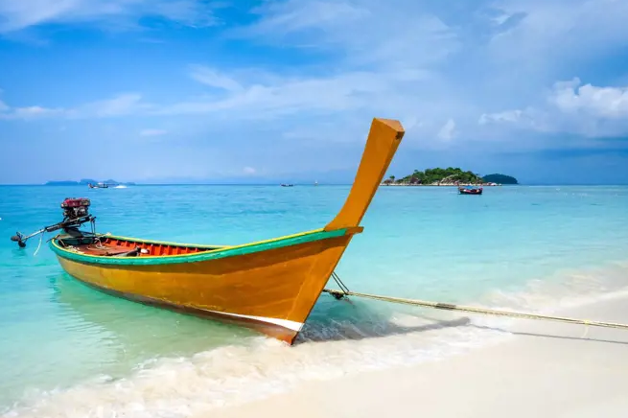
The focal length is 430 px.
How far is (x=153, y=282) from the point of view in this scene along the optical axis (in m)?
7.72

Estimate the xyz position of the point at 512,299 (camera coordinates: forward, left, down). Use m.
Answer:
(9.20, -4.26, 1.95)

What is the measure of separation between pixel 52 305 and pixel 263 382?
685 centimetres

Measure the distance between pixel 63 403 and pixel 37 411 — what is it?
268mm

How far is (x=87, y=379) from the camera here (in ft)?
19.1

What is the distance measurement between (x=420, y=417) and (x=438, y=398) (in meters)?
0.48

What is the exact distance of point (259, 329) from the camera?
6775 mm

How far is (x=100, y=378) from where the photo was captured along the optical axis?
585 centimetres

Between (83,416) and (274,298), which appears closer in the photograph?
(83,416)

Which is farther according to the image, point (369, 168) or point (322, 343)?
point (322, 343)

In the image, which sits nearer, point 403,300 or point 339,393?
point 339,393

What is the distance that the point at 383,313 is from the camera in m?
8.11

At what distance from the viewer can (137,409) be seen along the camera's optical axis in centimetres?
486

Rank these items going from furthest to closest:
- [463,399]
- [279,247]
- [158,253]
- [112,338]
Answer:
1. [158,253]
2. [112,338]
3. [279,247]
4. [463,399]

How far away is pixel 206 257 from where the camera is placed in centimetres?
653

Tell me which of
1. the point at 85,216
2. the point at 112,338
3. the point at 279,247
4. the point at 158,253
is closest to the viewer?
the point at 279,247

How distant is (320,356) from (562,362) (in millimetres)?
3211

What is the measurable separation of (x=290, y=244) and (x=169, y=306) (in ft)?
11.1

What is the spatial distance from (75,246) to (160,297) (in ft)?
19.5

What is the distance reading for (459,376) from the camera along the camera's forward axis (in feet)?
17.5

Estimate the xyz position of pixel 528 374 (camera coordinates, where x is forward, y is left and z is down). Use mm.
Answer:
(5355, -2678, 2065)

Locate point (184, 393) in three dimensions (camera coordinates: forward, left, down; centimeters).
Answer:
(520, 158, 225)

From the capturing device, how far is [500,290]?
10.0 m
